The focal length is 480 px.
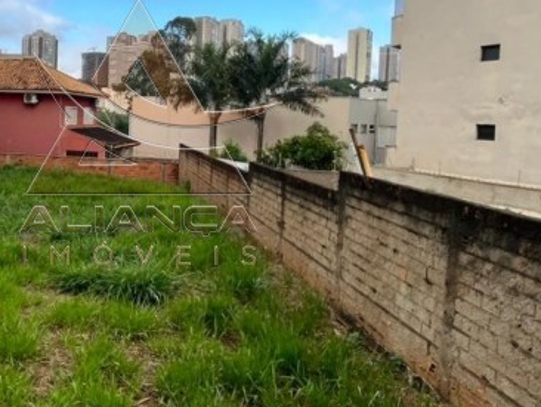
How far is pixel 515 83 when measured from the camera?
17.2m

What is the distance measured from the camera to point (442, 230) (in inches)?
130

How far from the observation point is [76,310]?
12.3 feet

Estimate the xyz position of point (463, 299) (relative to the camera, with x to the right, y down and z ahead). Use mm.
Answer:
(1003, 495, 3143)

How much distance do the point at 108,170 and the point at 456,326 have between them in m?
11.0

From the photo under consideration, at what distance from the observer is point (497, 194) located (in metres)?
17.1

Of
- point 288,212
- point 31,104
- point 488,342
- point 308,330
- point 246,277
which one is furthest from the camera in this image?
point 31,104

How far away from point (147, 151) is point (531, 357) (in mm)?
14859

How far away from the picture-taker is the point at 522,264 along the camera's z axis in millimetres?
2777

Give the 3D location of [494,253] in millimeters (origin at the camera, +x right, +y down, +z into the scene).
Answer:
(1099, 221, 2939)

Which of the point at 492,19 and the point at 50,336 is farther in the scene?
the point at 492,19

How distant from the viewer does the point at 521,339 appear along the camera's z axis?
279 cm

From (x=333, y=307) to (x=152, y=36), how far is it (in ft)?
12.5

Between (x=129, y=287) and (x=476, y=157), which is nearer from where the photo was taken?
(x=129, y=287)

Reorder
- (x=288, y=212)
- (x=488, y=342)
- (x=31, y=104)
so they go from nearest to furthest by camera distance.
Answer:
(x=488, y=342)
(x=288, y=212)
(x=31, y=104)

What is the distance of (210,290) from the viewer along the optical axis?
4653 millimetres

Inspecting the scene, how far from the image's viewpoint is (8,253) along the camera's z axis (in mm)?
4850

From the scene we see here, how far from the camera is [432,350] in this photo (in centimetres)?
340

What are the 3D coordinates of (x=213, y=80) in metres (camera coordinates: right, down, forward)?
(-2.55, -5.36, 20.22)

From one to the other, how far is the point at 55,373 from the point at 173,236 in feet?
11.3

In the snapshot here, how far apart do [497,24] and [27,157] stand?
1594 centimetres

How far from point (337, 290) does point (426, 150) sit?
16.3 meters

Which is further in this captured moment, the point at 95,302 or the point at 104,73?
the point at 104,73
